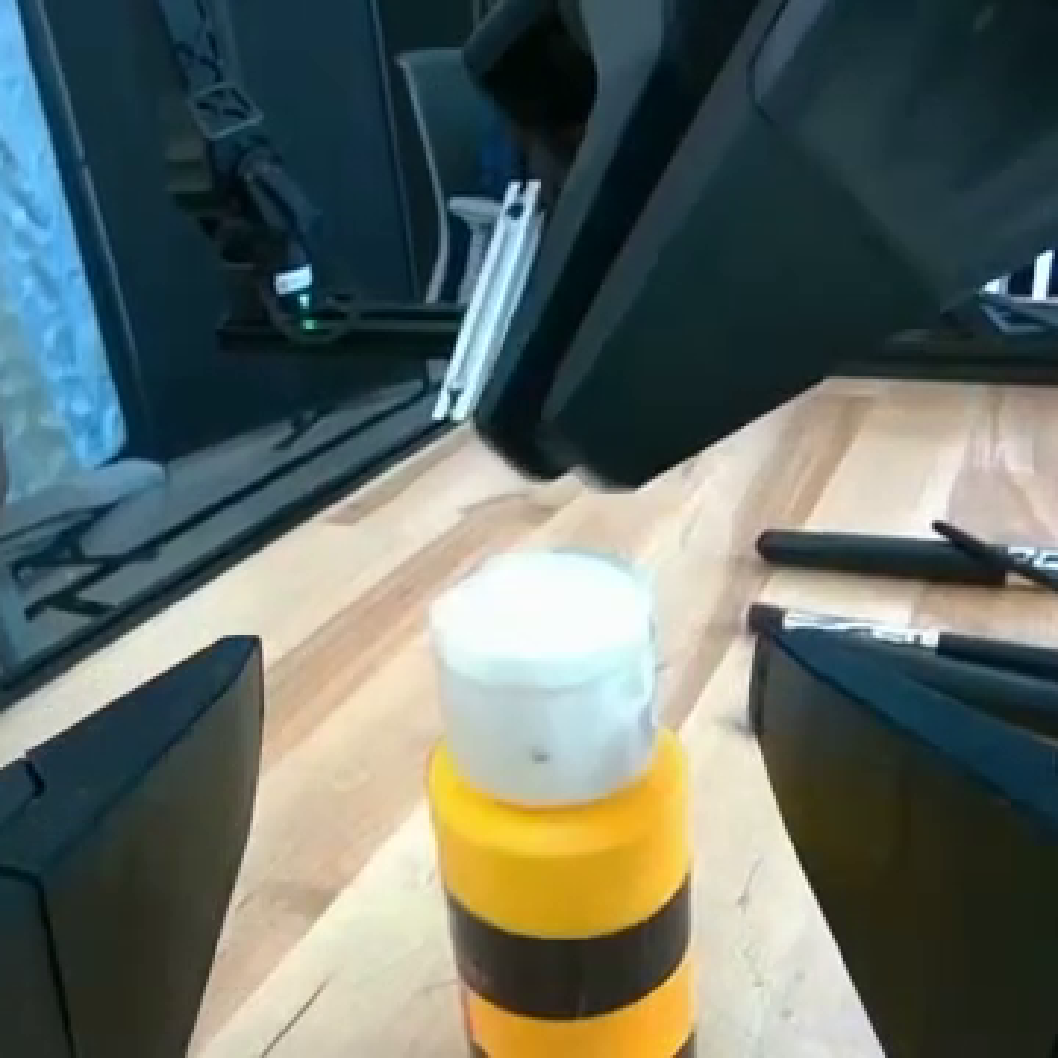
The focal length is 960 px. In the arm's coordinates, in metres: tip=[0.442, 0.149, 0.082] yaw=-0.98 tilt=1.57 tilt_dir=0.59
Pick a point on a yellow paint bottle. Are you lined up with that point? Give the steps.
Yellow paint bottle: pixel (553, 768)
Going straight down, the gripper lands at: (530, 689)
Offset right in the image: about 0.001 m
Offset up in the image: about -0.006 m
Image right, in the arm's axes = (cos(yaw), sin(yaw)) = (cos(-0.98), sin(-0.98)) = (0.557, -0.830)
Image up, in the arm's axes = (-sin(yaw), cos(yaw)) = (0.830, 0.557)
Move = offset right * image right + offset up * image up = 0.001 * (0.557, -0.830) + (-0.006) * (0.830, 0.557) = (-0.004, -0.004) m
Goal = tip + move = (0.442, 0.149) + (-0.004, -0.004) = (0.438, 0.145) m
Distance to move = sqrt((-0.004)^2 + (-0.004)^2) = 0.006 m
Lined up (within 0.02 m)? 0.006 < 0.02, so yes
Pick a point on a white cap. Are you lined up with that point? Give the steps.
White cap: pixel (542, 627)
Going straight down, the gripper lands at: (530, 689)
Offset right in the image: about 0.002 m
Offset up in the image: about 0.000 m
Image right, in the arm's axes = (cos(yaw), sin(yaw)) = (cos(-0.98), sin(-0.98)) = (0.557, -0.830)
Image up, in the arm's axes = (-sin(yaw), cos(yaw)) = (0.830, 0.557)
Move = offset right * image right + offset up * image up = 0.002 * (0.557, -0.830) + 0.000 * (0.830, 0.557) = (0.001, -0.002) m
Goal = tip + move = (0.442, 0.149) + (0.001, -0.002) = (0.443, 0.147) m
Distance to move = sqrt(0.001^2 + (-0.002)^2) = 0.002 m
Lined up (within 0.02 m)? 0.002 < 0.02, so yes
